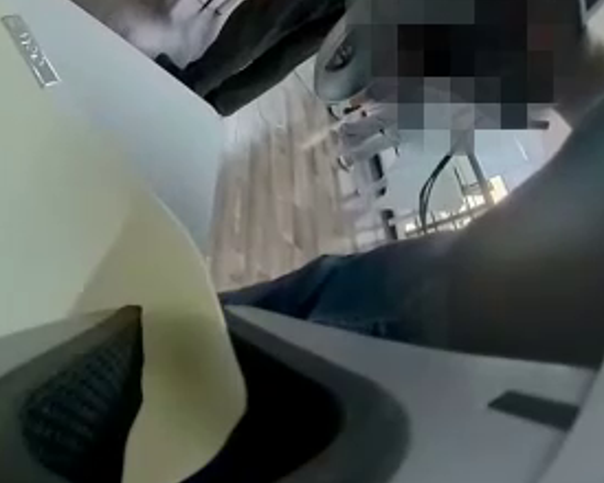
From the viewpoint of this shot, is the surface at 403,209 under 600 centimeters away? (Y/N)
Y
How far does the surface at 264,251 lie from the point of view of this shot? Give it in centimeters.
166.1
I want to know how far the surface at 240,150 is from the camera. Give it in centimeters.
168.3
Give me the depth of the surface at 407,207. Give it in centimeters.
314.7
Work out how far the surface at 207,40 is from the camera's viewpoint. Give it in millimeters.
1716
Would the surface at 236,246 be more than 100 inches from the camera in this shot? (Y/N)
N
